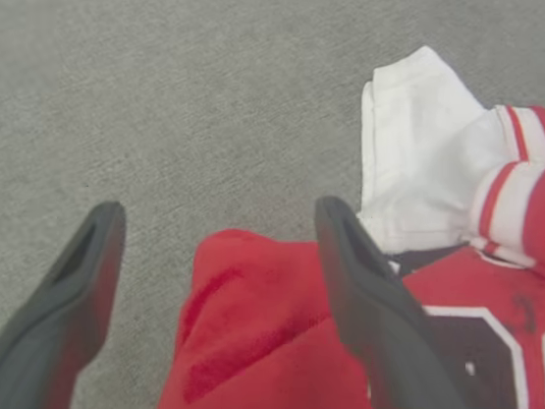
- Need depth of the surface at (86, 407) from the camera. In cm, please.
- Roughly 17 cm.
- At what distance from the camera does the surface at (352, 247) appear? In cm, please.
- Maybe 9 cm.
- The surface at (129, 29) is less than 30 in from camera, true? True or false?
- True.
